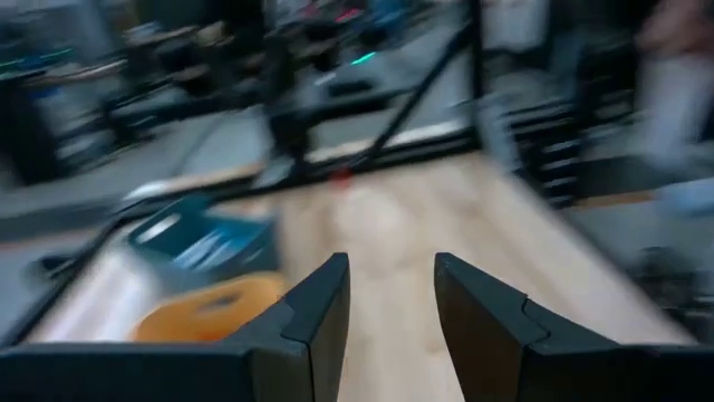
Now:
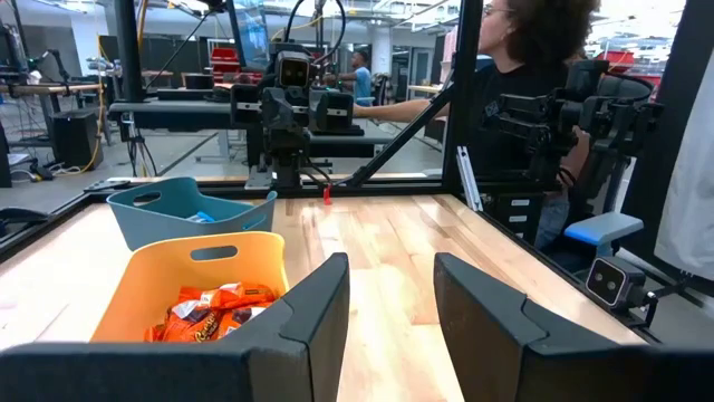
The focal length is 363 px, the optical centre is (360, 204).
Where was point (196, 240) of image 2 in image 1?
[199, 297]
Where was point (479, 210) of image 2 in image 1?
[512, 170]
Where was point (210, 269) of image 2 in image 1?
[218, 319]
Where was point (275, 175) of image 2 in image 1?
[289, 161]
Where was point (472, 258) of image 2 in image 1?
[498, 247]
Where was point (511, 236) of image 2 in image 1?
[545, 206]
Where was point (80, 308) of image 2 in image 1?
hidden
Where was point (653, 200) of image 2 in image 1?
out of view
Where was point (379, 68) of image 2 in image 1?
out of view
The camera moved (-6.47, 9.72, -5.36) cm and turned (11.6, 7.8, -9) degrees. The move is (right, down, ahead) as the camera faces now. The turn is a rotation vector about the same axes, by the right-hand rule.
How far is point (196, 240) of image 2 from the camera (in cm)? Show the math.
In image 1: (199, 297)
Lens distortion: small
Corrected for the turn = (199, 297) rotated by (-11.6, -7.8, 9) degrees = (99, 356)
Disparity in y = 356 - 240 = 116 px
Pixels from centre = 356 - 204 = 152 px
Depth = (focal length * move down - pixels from centre * move ahead) / disparity = (363 * 9.72 - 152 * (-5.36)) / 116 = (3528.36 - (-814.72)) / 116 = 4343.08 / 116 = 37.4 cm
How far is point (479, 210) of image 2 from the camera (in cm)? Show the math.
In image 1: (512, 170)
Lens distortion: small
Corrected for the turn = (512, 170) rotated by (-11.6, -7.8, 9) degrees = (455, 263)
Disparity in y = 263 - 210 = 53 px
Pixels from centre = 263 - 204 = 59 px
Depth = (focal length * move down - pixels from centre * move ahead) / disparity = (363 * 9.72 - 59 * (-5.36)) / 53 = (3528.36 - (-316.24)) / 53 = 3844.6 / 53 = 72.5 cm
